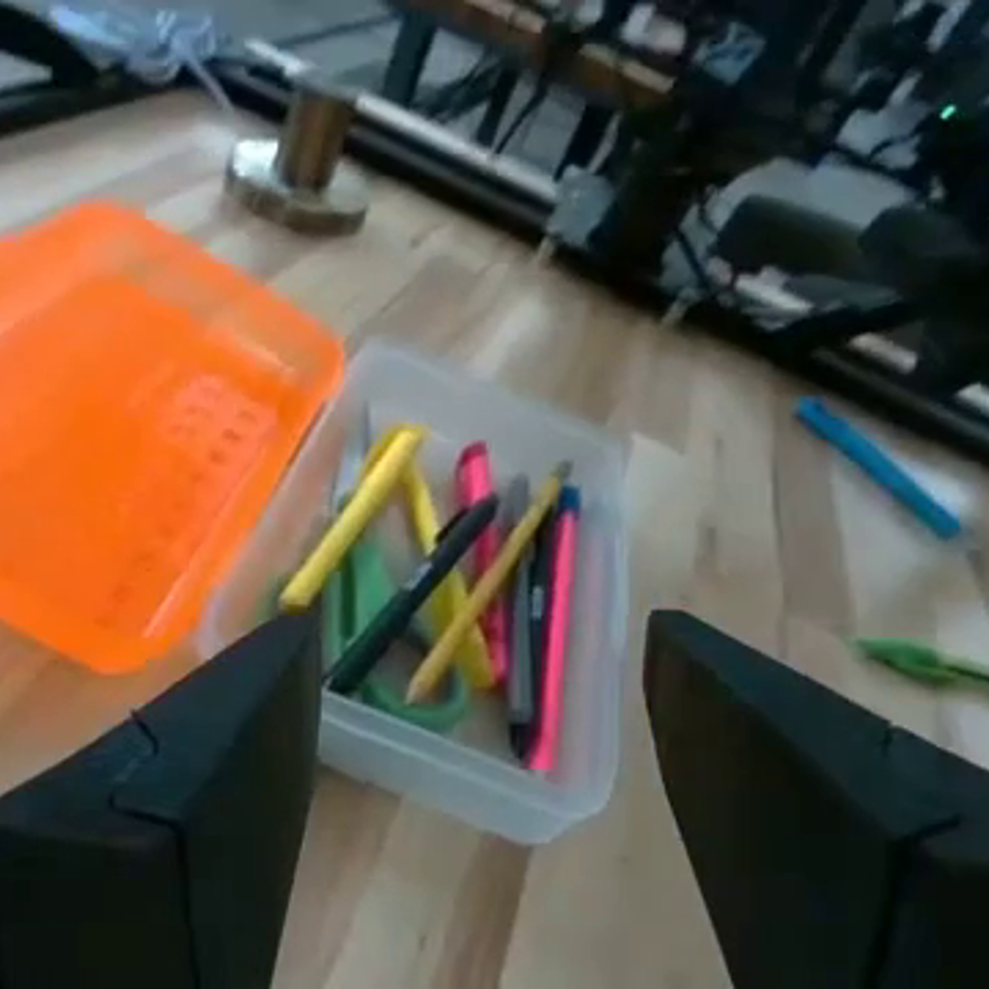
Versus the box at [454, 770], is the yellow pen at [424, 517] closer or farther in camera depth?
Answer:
farther
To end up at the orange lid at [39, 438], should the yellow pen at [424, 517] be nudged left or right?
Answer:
left
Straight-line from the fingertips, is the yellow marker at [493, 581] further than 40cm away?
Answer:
No.
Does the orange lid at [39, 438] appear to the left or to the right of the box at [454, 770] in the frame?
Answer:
left
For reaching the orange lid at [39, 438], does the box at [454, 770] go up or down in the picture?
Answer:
up
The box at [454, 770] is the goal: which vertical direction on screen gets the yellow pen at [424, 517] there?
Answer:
down
